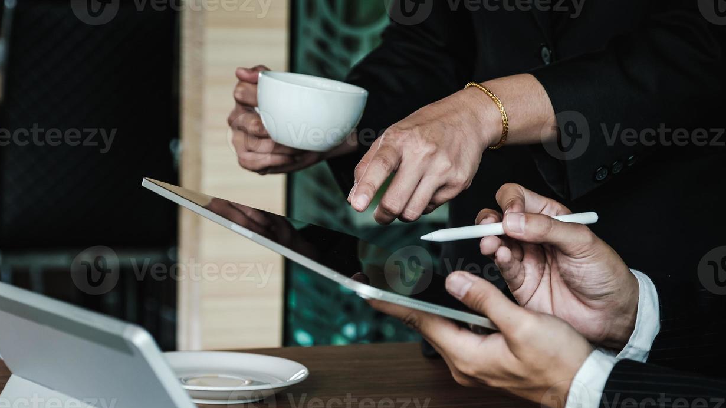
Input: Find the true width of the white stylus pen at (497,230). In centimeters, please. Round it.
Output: 1cm
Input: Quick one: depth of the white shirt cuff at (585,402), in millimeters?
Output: 979mm
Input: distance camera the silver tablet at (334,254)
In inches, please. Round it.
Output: 41in
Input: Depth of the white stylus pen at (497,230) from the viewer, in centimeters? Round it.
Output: 112cm
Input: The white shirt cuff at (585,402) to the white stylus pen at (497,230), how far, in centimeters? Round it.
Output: 19cm
